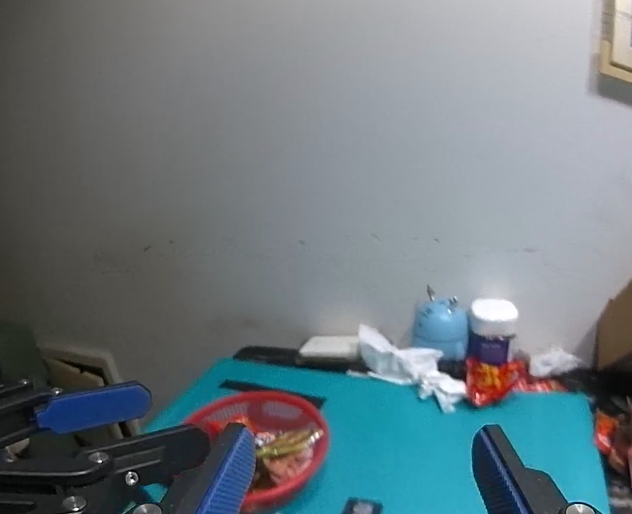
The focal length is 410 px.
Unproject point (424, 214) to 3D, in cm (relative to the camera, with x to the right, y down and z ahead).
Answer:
(15.7, -6.5, 59.0)

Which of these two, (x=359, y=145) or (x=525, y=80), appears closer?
(x=525, y=80)

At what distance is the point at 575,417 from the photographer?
0.420 m

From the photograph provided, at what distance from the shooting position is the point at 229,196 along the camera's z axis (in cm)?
69.4

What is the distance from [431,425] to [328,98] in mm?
480

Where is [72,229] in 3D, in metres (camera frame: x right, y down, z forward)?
(-0.587, -0.087, 0.869)

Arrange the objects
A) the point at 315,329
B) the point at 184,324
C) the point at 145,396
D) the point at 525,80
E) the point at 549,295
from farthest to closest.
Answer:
the point at 184,324 > the point at 315,329 > the point at 549,295 > the point at 525,80 > the point at 145,396

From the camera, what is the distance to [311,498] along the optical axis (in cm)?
38.3

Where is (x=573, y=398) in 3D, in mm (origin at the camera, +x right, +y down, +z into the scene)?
(347, 183, 454)

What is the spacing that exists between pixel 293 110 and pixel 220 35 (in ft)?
0.643

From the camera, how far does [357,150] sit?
1.961 feet

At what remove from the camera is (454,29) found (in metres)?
0.493

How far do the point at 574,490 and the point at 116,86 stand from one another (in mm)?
976

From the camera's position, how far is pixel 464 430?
448mm

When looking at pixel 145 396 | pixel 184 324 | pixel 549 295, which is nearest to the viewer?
pixel 145 396

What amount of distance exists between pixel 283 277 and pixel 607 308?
0.523 metres

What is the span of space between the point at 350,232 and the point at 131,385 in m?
0.489

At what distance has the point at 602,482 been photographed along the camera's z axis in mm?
310

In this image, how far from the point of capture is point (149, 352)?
0.890 meters

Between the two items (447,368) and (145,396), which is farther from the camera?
(447,368)

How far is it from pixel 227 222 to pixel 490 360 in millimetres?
484

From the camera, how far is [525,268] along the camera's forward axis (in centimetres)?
55.5

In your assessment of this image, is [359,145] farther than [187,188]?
No
